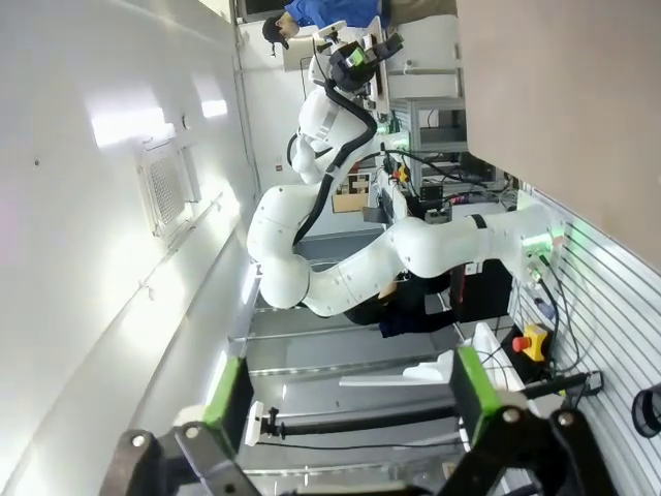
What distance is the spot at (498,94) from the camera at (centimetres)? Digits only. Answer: 71.3
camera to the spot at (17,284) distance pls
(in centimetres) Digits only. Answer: 118.4
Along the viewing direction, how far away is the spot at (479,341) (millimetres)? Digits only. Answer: 1070
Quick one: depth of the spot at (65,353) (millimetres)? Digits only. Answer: 1448
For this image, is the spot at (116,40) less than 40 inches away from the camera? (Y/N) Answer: N
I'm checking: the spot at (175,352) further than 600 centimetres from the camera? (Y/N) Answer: N
